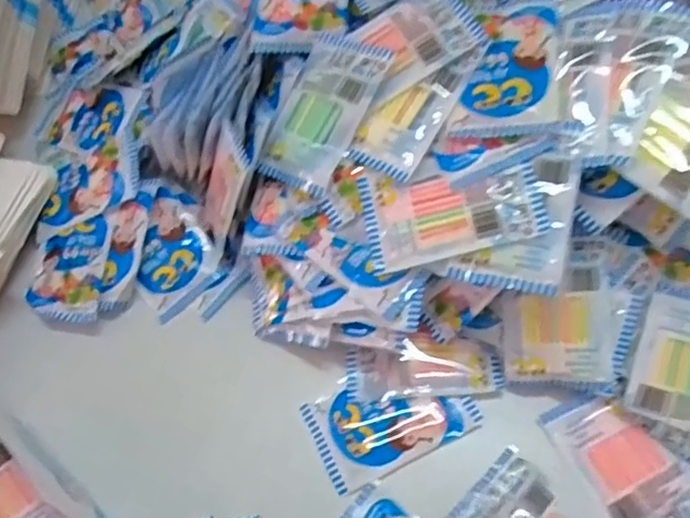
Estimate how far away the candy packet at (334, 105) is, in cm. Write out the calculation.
Edges: (358, 41), (286, 182)
True size ≈ 10.4 cm
Apparent size = sqrt((358 - 286)^2 + (182 - 41)^2) = 158 px
Focal length ≈ 630 px
Distance = focal length * true size / apparent size = 630 * 10.4 / 158 = 41.5 cm
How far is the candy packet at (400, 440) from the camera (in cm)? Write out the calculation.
Edges: (327, 476), (475, 402)
True size ≈ 10.8 cm
Apparent size = sqrt((475 - 327)^2 + (476 - 402)^2) = 165 px
Distance = focal length * true size / apparent size = 630 * 10.8 / 165 = 41.2 cm
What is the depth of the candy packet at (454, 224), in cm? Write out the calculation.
Edges: (365, 228), (539, 185)
True size ≈ 10.7 cm
Apparent size = sqrt((539 - 365)^2 + (228 - 185)^2) = 179 px
Distance = focal length * true size / apparent size = 630 * 10.7 / 179 = 37.7 cm
